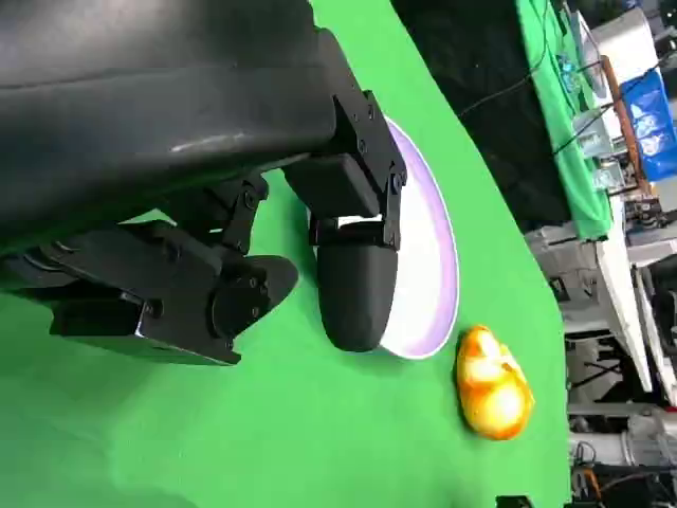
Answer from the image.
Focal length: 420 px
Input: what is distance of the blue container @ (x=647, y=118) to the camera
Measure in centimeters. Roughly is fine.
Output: 89 centimeters
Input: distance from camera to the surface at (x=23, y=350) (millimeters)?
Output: 145 millimeters
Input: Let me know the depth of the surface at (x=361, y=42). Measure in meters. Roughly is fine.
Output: 0.40 meters
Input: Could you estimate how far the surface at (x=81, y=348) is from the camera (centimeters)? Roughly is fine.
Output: 16 centimeters
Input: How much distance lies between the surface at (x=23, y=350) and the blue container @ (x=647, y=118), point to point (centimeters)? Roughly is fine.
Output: 112 centimeters
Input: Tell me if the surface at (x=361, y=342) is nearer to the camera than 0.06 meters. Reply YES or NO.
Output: NO
